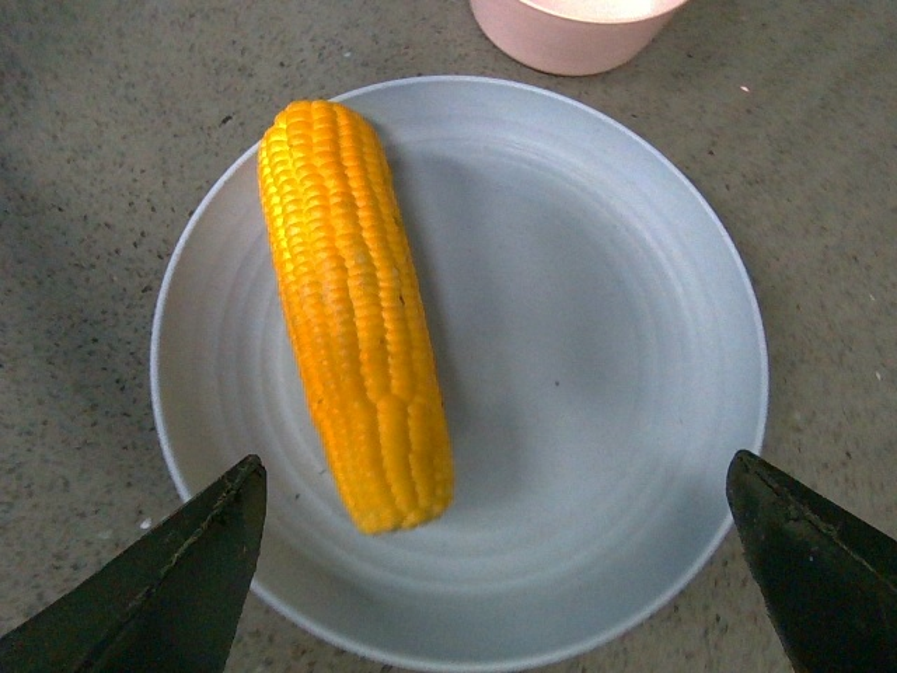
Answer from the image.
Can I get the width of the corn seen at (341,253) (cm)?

4.7 centimeters.

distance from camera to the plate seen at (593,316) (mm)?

235 millimeters.

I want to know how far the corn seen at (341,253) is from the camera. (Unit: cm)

18.6 centimeters.

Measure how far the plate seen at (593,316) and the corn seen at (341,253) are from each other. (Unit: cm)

11.0 centimeters.

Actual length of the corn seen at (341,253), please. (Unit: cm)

15.4 centimeters.

